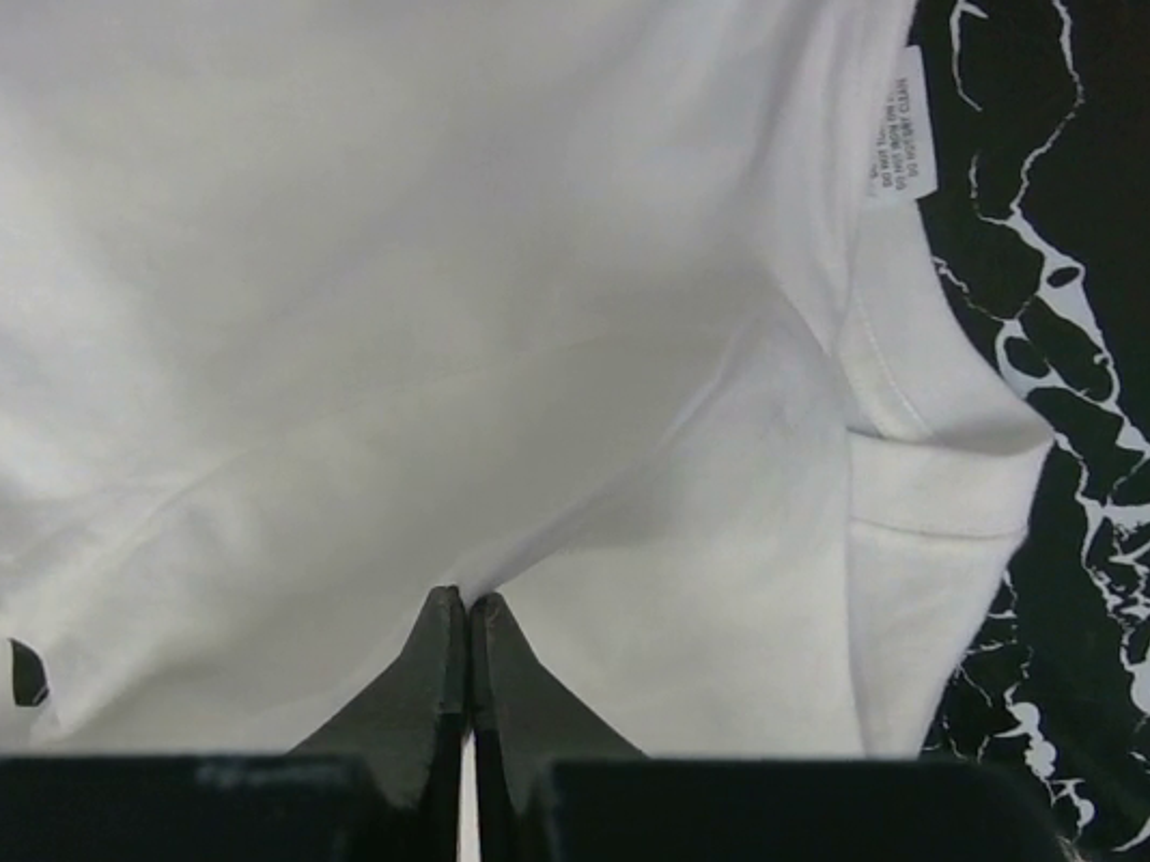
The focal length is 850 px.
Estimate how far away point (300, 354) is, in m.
0.205
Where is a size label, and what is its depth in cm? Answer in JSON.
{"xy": [903, 158], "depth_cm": 18.2}
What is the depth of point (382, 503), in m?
0.215
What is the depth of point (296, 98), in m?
0.184
